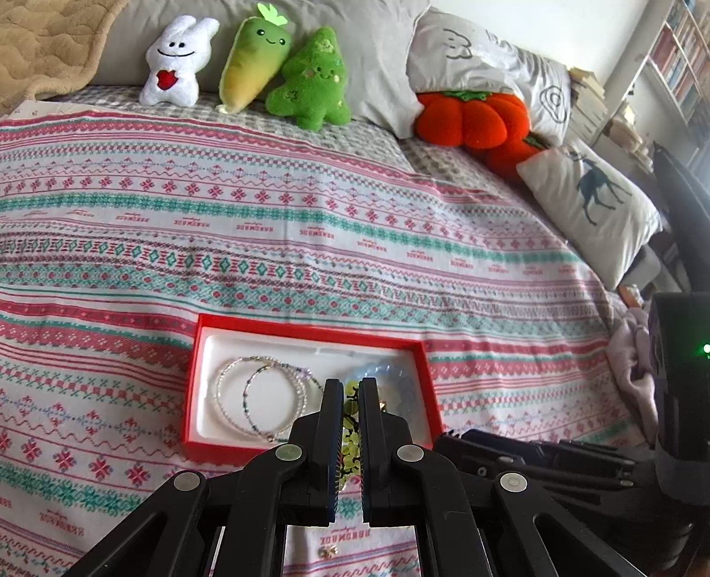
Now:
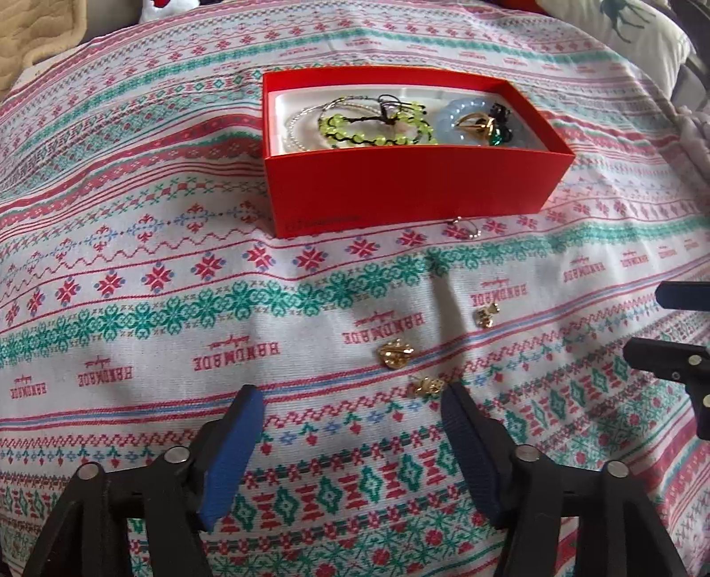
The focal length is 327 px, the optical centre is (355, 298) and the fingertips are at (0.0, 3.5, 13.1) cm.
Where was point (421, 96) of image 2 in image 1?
[334, 353]
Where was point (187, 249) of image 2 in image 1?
[123, 454]
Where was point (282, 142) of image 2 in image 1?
[203, 405]
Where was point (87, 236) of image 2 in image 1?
[45, 406]
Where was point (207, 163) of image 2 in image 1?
[145, 369]
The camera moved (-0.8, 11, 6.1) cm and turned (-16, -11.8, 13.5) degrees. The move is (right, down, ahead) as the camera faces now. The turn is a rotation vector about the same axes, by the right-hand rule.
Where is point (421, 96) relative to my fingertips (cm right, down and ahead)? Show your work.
In image 1: (334, 353)
Lens distortion: too large to triangulate
Depth by eye: about 18.9 cm
Right of the camera: about 4.5 cm
Down from the camera: about -13.7 cm
From the fingertips = (right, down, depth) - fingertips = (4.5, -13.7, 18.9) - (0.0, 3.5, 13.1) = (4.5, -17.2, 5.8) cm
Is that point where the fingertips would close? no
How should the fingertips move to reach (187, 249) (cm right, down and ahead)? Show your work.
In image 1: (123, 454)
Lens distortion: too large to triangulate
Depth by eye: about 15.5 cm
Right of the camera: about -8.9 cm
Down from the camera: about -2.6 cm
From the fingertips = (right, down, depth) - fingertips = (-8.9, -2.6, 15.5) - (0.0, 3.5, 13.1) = (-8.9, -6.1, 2.4) cm
Is that point where the fingertips would close? no
